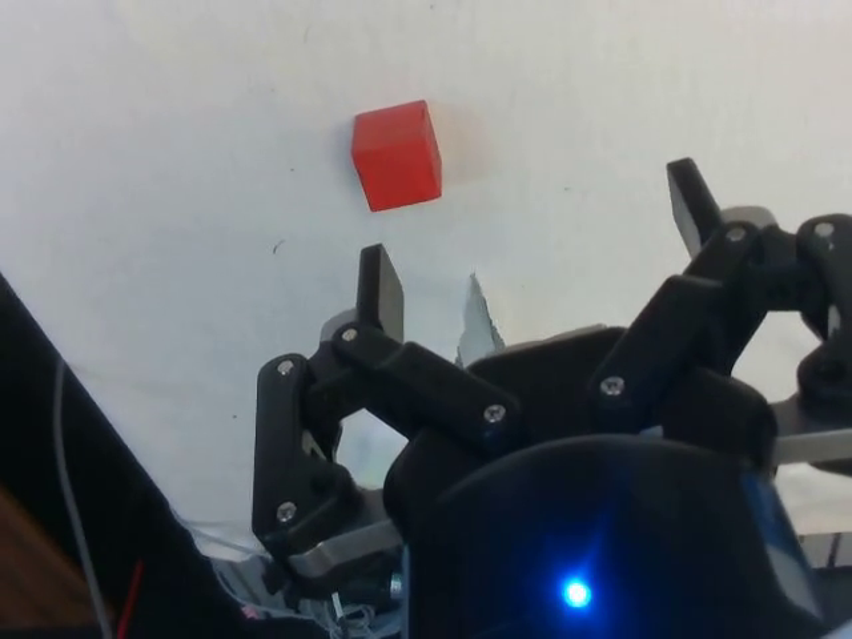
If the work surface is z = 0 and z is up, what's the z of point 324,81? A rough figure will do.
Around 0 mm.
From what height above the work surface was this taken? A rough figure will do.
Around 505 mm.
